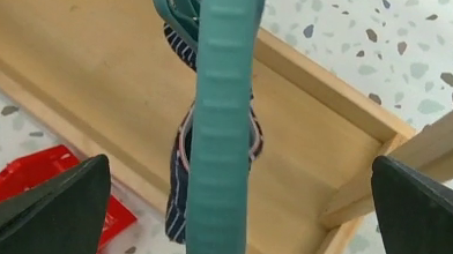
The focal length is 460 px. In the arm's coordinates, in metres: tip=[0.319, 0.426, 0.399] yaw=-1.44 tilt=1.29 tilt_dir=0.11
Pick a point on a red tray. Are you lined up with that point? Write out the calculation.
Red tray: pixel (24, 173)
Where the gripper would land if lowered straight down: (239, 166)
Error right in the picture ≈ -0.199 m
Error up in the picture ≈ 0.080 m
Picture right, in the arm's axes = (cos(yaw), sin(yaw)) = (cos(-1.44), sin(-1.44)) = (0.130, -0.991)
Picture up, in the arm's axes = (-sin(yaw), cos(yaw)) = (0.991, 0.130)
Move = error right × picture right + error up × picture up = -0.199 × (0.130, -0.991) + 0.080 × (0.991, 0.130) = (0.053, 0.208) m
New position = tip + move = (0.319, 0.426) + (0.053, 0.208) = (0.372, 0.634) m
Distance to move = √(0.053² + 0.208²) = 0.215 m
Lined up (within 0.02 m)? 0.215 ≥ 0.02, so no
